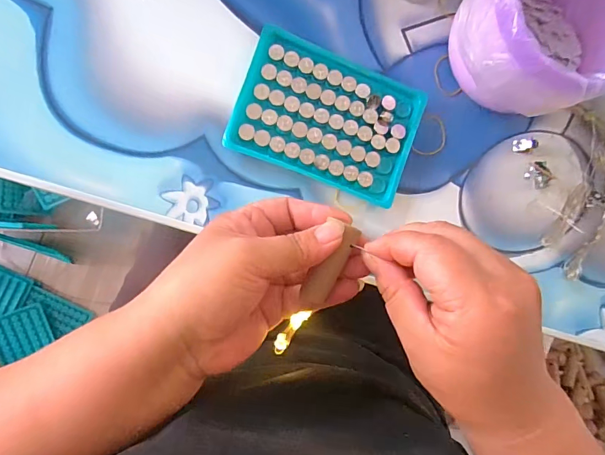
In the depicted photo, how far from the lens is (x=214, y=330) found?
0.195 metres

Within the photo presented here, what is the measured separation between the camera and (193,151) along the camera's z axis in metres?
0.280

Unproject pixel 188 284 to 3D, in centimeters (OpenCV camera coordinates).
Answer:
(-5.6, 2.8, 19.1)

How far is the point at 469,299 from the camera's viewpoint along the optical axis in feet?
0.575

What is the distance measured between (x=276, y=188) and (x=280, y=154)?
0.025m

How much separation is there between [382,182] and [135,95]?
18.7 centimetres

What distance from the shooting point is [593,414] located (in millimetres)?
580

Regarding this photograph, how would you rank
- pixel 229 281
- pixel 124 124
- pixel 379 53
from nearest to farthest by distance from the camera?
pixel 229 281 → pixel 124 124 → pixel 379 53

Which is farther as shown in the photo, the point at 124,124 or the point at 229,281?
the point at 124,124

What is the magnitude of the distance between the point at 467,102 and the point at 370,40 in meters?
0.091

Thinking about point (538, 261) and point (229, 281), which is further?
point (538, 261)

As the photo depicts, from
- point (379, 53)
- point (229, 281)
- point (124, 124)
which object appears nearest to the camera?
point (229, 281)

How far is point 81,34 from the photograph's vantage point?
0.889ft

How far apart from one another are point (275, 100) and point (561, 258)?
264 mm

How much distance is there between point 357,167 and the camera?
0.953 feet

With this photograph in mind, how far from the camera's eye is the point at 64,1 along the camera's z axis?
26.9cm

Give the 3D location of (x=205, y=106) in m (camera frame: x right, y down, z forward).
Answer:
(-0.070, -0.086, 0.283)

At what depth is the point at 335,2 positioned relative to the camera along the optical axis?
30.6 cm

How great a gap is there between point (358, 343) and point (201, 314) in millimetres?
125

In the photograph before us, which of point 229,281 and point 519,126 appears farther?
point 519,126

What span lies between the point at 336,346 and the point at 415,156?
15.8 centimetres

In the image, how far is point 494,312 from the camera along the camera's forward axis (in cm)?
17.1

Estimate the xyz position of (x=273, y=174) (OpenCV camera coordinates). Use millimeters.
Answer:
(-21, -39, 287)
